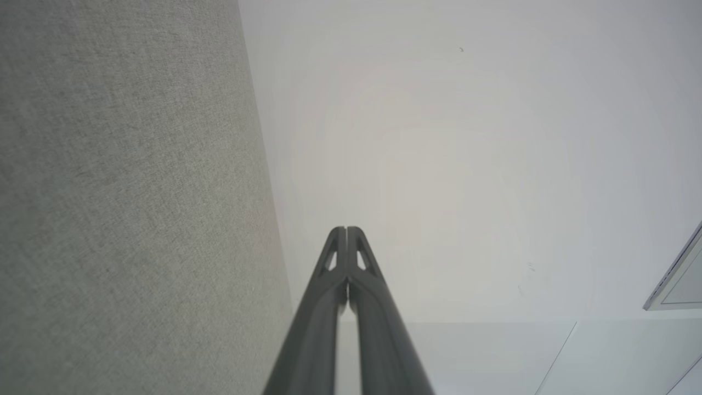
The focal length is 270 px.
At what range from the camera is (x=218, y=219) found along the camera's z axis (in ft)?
0.789

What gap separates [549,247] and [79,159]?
83.7 centimetres

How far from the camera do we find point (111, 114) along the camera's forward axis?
0.142 metres

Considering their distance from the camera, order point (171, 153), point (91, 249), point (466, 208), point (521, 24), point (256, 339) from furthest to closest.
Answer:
point (466, 208) > point (521, 24) > point (256, 339) > point (171, 153) > point (91, 249)

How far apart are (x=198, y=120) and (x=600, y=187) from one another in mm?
767

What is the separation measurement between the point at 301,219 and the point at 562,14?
0.665 meters

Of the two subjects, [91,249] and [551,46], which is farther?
[551,46]

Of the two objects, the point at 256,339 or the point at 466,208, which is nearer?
the point at 256,339

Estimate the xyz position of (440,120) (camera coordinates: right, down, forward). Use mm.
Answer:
(184, -139, 549)

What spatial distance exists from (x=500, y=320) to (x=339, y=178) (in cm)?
64.4

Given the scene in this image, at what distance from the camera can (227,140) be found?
268 millimetres

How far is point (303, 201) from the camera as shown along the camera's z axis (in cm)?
66.0

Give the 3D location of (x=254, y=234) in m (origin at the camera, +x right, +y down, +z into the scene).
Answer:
(-0.114, 0.055, 0.319)

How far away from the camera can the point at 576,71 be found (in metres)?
0.483

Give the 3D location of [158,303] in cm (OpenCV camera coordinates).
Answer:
(-12.5, 7.5, 17.0)

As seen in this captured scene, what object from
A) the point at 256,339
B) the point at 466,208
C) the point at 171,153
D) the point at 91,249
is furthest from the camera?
the point at 466,208

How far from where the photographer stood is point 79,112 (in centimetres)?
12.5

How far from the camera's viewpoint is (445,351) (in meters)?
0.847

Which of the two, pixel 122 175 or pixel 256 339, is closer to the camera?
pixel 122 175

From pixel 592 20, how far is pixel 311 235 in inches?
28.25

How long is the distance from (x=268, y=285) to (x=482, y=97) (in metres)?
0.505

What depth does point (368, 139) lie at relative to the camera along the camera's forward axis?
0.582 meters

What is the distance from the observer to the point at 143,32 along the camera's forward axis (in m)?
0.166
